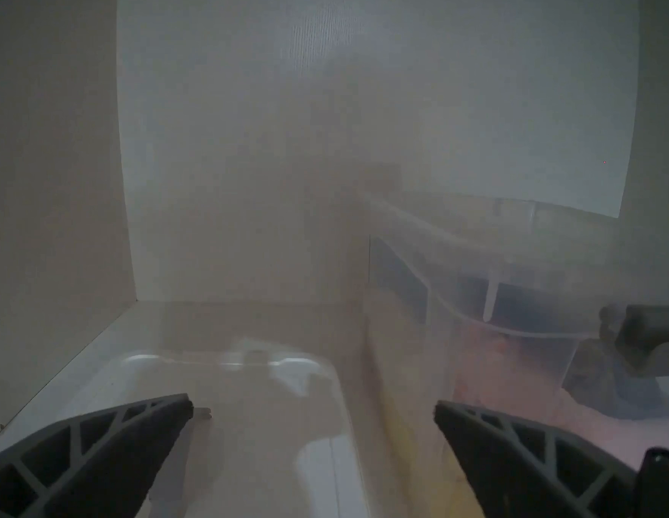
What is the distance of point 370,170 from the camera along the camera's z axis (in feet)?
2.14

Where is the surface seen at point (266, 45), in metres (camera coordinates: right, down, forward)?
(-0.105, -0.343, 0.582)

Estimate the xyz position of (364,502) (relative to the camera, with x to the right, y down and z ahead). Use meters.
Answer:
(0.025, 0.189, 0.263)

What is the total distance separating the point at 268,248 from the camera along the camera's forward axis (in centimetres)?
66.6

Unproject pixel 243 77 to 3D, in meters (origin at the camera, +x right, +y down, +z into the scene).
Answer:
(-0.144, -0.296, 0.591)

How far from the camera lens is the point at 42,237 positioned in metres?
0.39

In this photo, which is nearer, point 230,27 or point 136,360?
point 136,360

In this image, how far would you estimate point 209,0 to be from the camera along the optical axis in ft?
1.81

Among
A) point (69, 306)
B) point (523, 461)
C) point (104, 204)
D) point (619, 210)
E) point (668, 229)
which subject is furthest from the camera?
point (619, 210)

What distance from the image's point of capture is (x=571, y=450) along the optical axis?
68mm

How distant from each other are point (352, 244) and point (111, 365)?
0.44 m

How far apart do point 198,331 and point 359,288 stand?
0.31 metres

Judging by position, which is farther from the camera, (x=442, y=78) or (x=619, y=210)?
(x=619, y=210)

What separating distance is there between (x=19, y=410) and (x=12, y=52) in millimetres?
384

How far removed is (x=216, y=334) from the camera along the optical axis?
542mm

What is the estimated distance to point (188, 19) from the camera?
0.56m

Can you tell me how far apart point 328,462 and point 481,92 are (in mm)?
634

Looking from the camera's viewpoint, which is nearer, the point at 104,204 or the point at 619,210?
the point at 104,204

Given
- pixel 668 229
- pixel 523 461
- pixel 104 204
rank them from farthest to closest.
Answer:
pixel 668 229 → pixel 104 204 → pixel 523 461

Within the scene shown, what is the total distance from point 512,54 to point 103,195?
72.0 centimetres

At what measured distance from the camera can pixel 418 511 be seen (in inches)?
10.28

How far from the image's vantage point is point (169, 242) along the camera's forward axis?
0.64 meters

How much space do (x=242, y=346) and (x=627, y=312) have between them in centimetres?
45.9
